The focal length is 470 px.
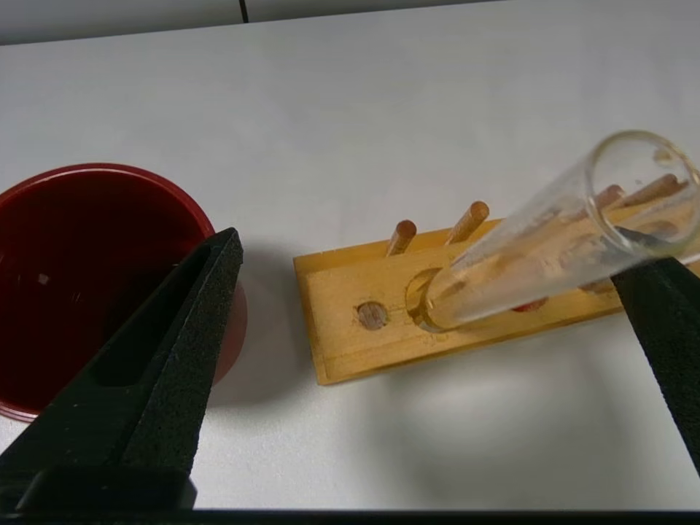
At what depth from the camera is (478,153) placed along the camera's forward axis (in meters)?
0.27

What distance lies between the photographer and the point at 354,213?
0.26m

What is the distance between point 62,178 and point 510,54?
262 mm

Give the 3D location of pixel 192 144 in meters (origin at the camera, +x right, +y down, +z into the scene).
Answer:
(-0.086, -0.065, 0.265)

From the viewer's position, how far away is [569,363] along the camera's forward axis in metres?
0.24

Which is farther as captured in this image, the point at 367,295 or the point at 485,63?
the point at 485,63

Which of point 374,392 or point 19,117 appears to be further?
point 19,117

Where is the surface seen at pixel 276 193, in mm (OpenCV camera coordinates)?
(-39, -37, 259)

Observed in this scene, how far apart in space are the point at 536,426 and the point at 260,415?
13.5 cm

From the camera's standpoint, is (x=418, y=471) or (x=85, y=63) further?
(x=85, y=63)

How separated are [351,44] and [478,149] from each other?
10.3cm

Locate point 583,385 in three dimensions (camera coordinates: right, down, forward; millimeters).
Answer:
(122, 64, 235)

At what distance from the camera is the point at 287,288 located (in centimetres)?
24.4

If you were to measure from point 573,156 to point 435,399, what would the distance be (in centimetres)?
16.7

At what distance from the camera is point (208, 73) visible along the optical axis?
0.914 feet

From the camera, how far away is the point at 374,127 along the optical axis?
0.896ft

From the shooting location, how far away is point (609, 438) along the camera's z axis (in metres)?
0.23

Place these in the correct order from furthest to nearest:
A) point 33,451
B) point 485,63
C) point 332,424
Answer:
point 485,63, point 332,424, point 33,451

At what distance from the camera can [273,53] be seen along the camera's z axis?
28.5 centimetres

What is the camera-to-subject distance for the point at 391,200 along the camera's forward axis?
0.854ft

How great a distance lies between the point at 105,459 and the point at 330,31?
0.928 ft

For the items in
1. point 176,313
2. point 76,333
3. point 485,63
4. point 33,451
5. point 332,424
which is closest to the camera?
point 33,451

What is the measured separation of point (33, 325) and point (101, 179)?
0.06 metres
